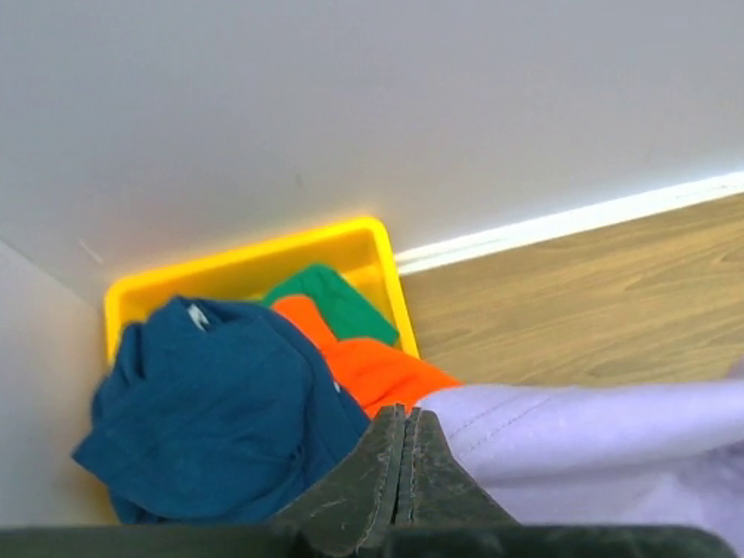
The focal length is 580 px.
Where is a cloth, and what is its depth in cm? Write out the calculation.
Pixel: (223, 414)
Endpoints: (109, 489), (305, 340)
Apparent span = sqrt((305 - 109)**2 + (489 - 340)**2) = 246 px
Real span ~ 14.9 cm
Distance from the camera = focal length * real span / apparent span = 580 * 14.9 / 246 = 35.1 cm
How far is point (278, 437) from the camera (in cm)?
34.8
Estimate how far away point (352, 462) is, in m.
0.103
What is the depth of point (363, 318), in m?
0.438
